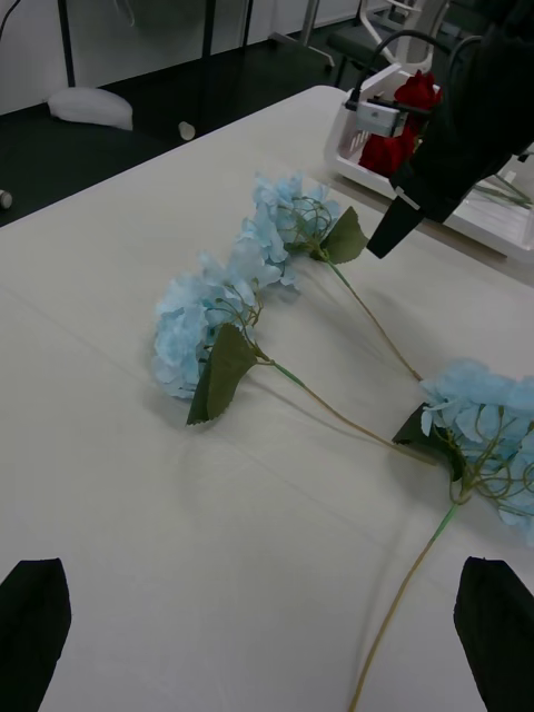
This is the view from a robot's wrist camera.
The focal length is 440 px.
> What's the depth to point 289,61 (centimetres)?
328 cm
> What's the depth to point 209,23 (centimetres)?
164 cm
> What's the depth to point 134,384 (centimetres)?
39 cm
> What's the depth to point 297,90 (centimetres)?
294 cm
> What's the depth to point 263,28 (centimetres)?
329 cm
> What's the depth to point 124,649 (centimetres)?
27 cm
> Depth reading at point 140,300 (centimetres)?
46 cm
